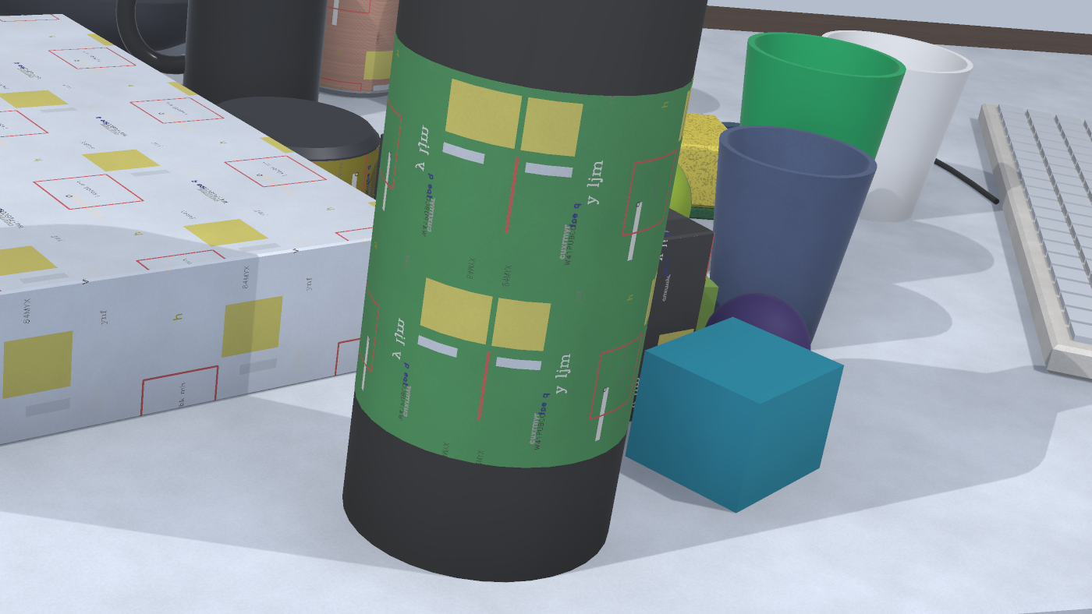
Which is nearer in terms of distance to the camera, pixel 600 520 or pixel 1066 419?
pixel 600 520

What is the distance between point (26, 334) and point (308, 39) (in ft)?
1.25

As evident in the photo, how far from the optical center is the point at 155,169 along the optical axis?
0.64 m

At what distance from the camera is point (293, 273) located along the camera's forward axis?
1.928 feet

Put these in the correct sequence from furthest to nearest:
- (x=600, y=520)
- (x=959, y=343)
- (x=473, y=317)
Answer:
(x=959, y=343) → (x=600, y=520) → (x=473, y=317)

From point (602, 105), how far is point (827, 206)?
0.24 m

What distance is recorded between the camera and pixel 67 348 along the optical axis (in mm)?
539

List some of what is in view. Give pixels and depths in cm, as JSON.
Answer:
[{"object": "block", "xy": [732, 412], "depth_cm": 56.0}]

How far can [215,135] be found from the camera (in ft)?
2.25

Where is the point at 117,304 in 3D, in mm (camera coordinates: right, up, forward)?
(-141, 1, 545)

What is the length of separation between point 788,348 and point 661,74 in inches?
6.77

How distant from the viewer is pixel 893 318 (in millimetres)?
761

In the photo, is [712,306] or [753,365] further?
[712,306]

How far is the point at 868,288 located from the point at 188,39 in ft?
1.24

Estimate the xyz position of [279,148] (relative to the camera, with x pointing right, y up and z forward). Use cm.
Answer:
(-11.0, 6.5, 68.4)

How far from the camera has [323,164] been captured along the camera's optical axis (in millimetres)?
754

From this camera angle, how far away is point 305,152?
750 millimetres

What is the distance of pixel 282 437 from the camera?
0.57 m
